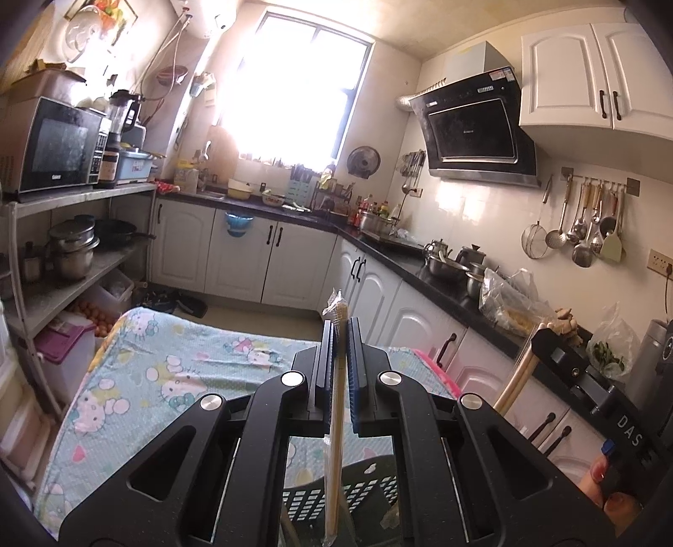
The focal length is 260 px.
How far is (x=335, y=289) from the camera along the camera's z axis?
163.9 cm

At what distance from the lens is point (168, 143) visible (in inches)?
55.37

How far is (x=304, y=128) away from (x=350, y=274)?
1.409 meters

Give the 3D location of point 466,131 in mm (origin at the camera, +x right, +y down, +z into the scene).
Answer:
(736, -778, 1185)

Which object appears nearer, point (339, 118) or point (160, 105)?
point (160, 105)

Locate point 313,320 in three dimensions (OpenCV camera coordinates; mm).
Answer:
(-162, 375, 1844)

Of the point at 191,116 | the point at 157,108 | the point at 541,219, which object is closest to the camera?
the point at 541,219

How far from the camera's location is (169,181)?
162.1 cm

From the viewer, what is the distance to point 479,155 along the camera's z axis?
1.183 metres

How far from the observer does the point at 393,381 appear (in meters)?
0.076

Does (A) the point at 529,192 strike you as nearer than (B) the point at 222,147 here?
Yes

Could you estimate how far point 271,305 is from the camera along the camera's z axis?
1784 mm

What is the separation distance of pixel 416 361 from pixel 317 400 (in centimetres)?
66.6

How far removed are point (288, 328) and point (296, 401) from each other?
5.511 ft

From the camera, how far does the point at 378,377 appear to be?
78 millimetres

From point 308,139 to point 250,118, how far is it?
0.544 meters

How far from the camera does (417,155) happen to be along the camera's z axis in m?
1.945

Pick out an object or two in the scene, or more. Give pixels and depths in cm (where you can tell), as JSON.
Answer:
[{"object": "black slotted basket", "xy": [311, 501]}, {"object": "pale blue cartoon-cat cloth", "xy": [168, 370], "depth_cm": 36.8}]
